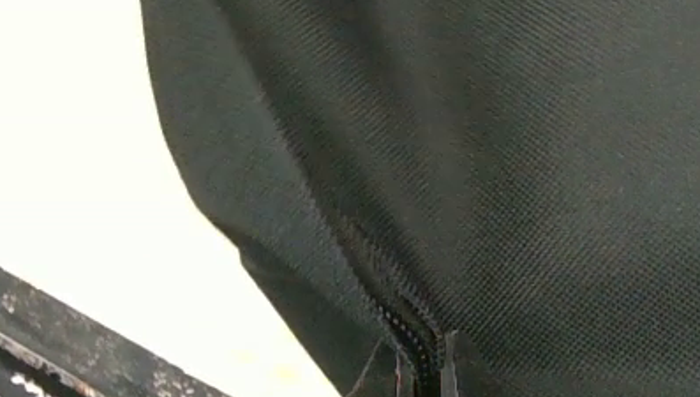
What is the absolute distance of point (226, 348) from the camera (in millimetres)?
249

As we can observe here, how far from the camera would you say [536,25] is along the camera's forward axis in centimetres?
15.4

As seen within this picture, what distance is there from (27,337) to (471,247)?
186 millimetres

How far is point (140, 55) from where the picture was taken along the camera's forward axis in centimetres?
25.7

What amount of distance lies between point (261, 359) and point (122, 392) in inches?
2.03

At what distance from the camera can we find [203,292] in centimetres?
25.1

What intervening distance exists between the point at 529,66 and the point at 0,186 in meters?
0.201

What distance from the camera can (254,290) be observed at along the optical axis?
0.245 m

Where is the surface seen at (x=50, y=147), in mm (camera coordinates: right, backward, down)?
(-100, -271, -18)

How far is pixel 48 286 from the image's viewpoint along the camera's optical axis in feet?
0.894

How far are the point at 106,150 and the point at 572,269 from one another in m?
0.173

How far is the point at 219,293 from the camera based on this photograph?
0.818 ft

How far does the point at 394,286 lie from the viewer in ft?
0.508

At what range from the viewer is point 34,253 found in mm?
274

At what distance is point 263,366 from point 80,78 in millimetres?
114

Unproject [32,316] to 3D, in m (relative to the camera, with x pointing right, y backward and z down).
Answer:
(-0.106, -0.275, 0.040)

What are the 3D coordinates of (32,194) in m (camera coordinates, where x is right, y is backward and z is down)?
(-0.107, -0.274, -0.002)
